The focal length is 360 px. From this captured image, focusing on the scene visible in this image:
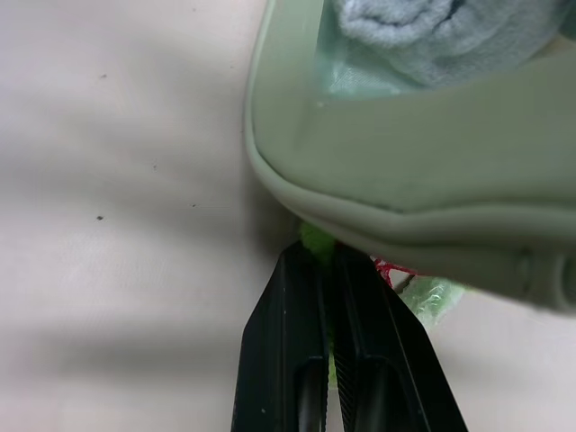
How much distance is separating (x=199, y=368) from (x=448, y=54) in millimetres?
102

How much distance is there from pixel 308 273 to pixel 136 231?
42 millimetres

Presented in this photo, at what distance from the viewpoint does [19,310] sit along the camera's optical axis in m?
0.078

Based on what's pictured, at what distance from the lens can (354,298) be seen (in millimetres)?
66

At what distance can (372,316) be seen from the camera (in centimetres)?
6.4

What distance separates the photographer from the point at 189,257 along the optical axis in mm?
88

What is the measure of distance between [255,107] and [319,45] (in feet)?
0.074

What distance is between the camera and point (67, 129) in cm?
7.7

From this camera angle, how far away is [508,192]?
5.4 cm

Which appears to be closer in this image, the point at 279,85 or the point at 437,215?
the point at 437,215

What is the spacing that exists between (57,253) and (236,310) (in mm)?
44

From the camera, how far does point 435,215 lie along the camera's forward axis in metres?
0.060

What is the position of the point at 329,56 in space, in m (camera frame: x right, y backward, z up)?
(0.011, -0.087, 0.039)

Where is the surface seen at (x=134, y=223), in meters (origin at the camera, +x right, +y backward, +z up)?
(-0.035, -0.083, -0.002)

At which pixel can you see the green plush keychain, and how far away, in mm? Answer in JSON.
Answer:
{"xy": [317, 241], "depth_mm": 78}

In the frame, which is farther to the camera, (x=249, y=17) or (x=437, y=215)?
(x=249, y=17)

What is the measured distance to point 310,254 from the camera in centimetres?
7.7
